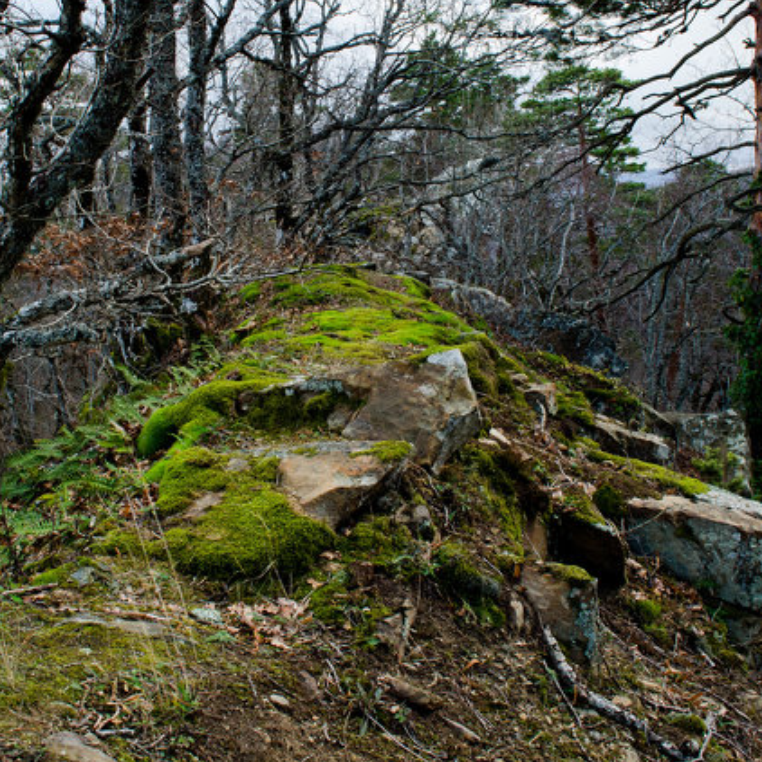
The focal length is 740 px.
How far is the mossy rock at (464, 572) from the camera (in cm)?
329.5
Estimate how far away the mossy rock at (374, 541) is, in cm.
333.0
